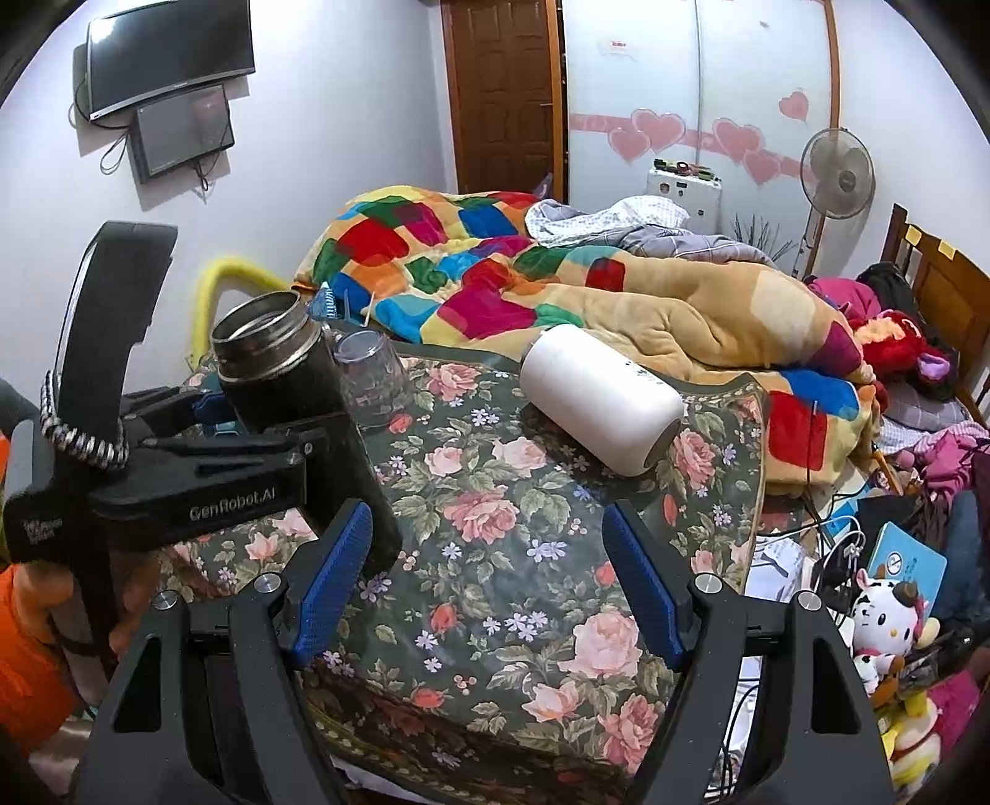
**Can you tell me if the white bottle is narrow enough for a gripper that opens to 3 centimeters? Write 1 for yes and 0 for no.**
0

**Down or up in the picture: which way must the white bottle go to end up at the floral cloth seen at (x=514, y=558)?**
down

